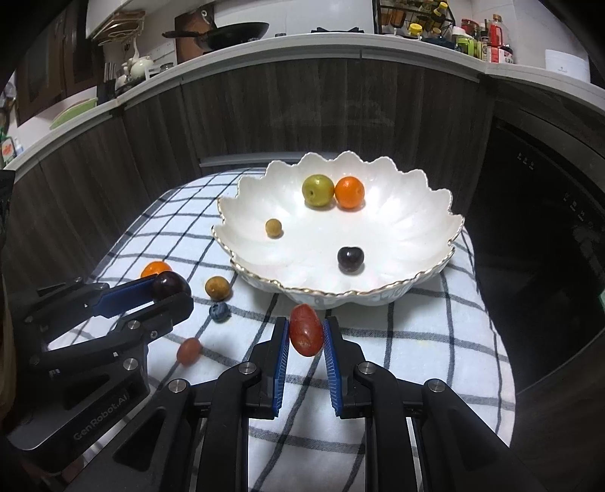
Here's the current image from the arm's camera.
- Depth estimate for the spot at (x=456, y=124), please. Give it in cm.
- Looks like 49.2 cm.
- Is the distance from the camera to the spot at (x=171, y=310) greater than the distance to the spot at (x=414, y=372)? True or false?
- false
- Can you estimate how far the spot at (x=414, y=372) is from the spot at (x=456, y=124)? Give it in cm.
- I get 69.1 cm.
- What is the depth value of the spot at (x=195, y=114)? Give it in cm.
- About 62.0 cm.
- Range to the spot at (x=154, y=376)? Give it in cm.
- It's 17.0 cm away.
